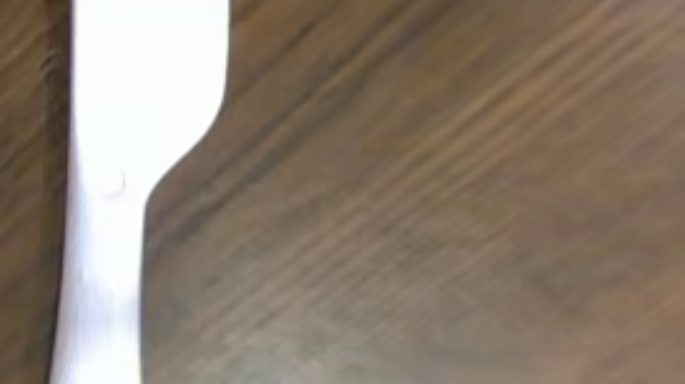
**Question:** Can you tell how far pixel (350, 134) is from the camera?
[A] 347 millimeters
[B] 207 millimeters
[C] 123 millimeters
[D] 73 millimeters
**Answer:** C

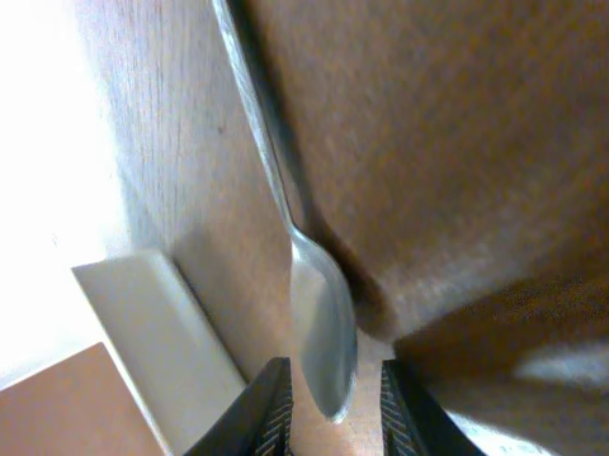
**Question:** Can you tell how far pixel (190, 324) is from the camera?
[A] 113 millimeters
[B] 437 millimeters
[C] 222 millimeters
**Answer:** C

